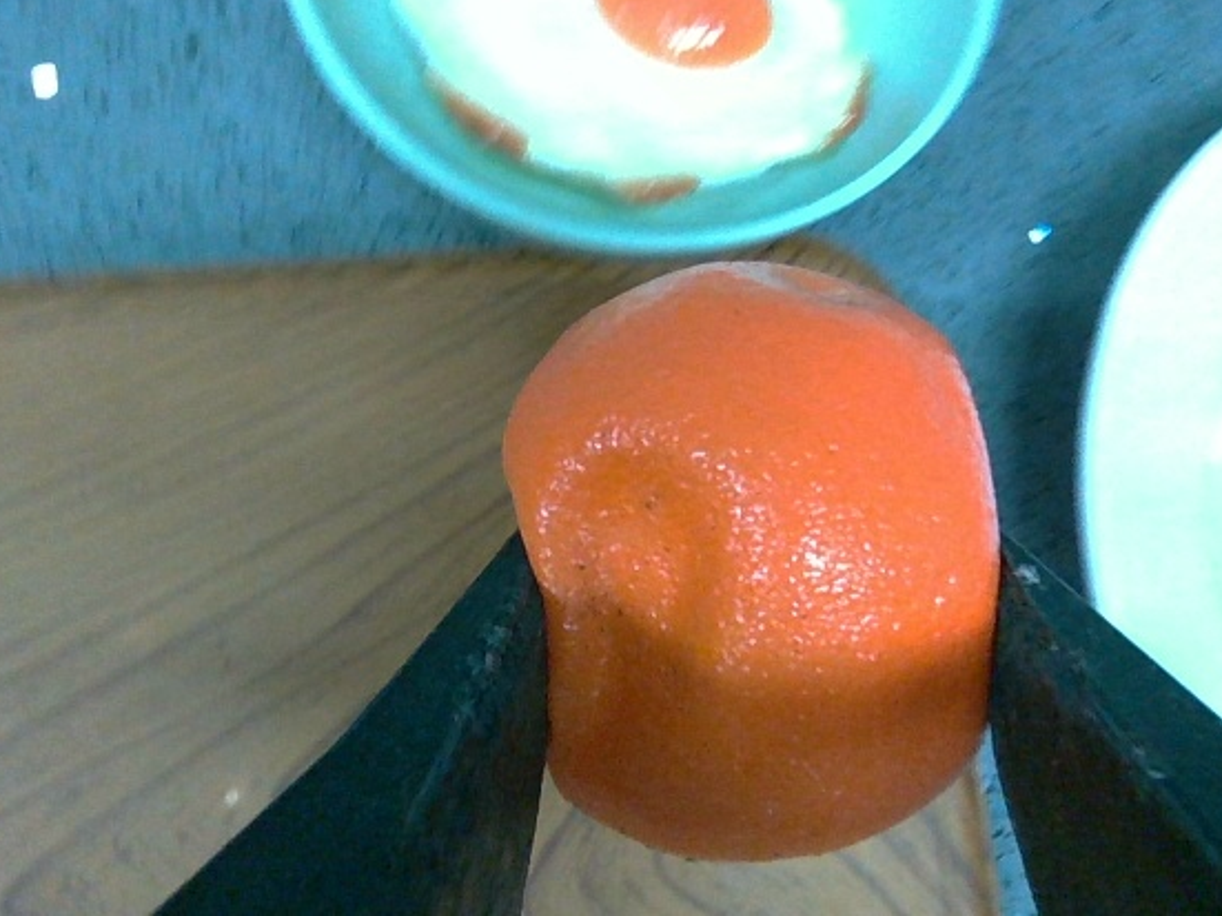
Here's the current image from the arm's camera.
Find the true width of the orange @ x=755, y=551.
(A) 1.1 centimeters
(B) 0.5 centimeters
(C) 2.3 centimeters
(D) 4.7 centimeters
D
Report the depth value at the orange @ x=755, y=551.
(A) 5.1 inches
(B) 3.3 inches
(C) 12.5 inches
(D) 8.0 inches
B
